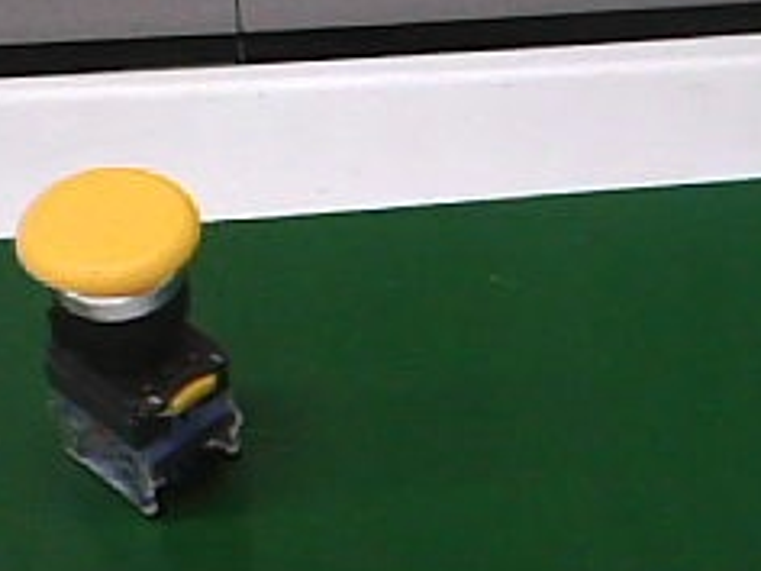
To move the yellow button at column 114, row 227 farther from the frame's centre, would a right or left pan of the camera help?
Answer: Right
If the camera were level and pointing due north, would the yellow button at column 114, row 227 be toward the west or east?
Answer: West
